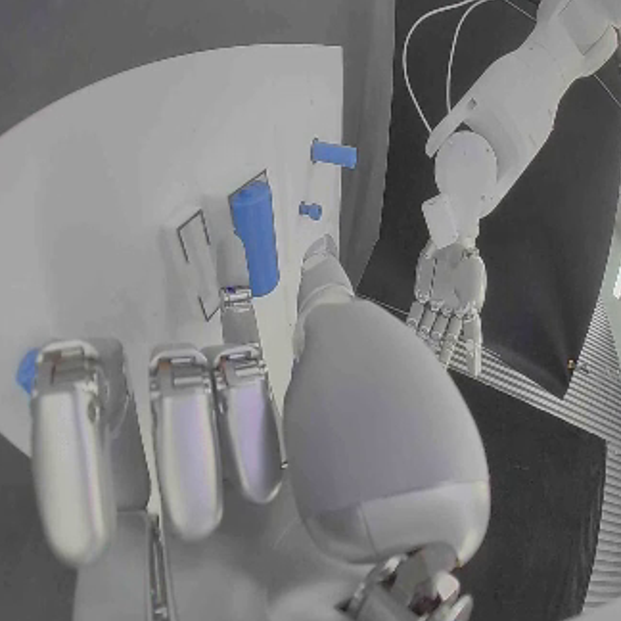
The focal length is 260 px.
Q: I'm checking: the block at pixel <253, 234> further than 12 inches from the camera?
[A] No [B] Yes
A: A
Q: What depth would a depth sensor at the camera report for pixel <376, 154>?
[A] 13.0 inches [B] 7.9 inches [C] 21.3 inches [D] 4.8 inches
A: C
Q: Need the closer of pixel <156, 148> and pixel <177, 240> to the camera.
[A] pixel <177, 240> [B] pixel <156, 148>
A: B
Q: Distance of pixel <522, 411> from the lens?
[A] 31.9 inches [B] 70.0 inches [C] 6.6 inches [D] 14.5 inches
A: A
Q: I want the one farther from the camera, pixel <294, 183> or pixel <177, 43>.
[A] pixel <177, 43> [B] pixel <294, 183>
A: B
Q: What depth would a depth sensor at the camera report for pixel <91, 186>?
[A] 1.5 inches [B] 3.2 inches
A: B
